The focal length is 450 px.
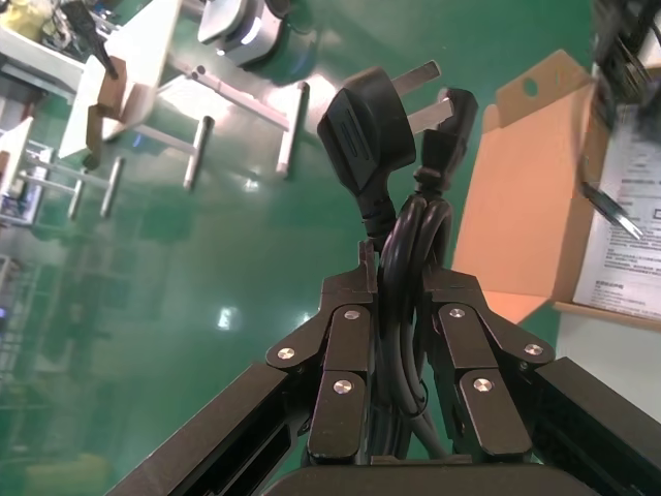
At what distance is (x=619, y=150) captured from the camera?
0.451 meters

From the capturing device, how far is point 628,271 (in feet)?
1.392

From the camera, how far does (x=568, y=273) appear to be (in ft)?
1.499

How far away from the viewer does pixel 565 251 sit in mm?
454

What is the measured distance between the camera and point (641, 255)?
1.375ft

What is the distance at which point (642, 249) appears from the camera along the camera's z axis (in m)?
0.419
